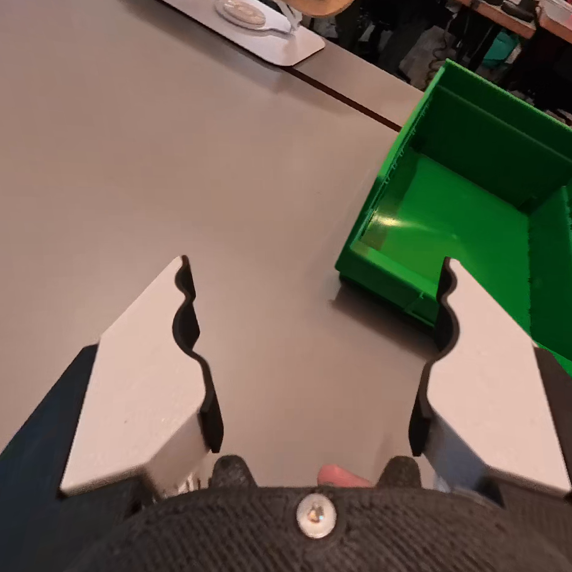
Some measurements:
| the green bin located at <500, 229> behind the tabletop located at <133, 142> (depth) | 7.0 cm |
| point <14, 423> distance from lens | 17.9 cm |
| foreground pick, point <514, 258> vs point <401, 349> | point <401, 349> |
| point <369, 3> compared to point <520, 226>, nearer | point <520, 226> |
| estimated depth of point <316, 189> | 33.6 cm |
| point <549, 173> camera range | 37.3 cm |
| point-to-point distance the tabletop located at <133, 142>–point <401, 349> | 29.0 cm |
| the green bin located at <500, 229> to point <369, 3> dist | 174.3 cm |
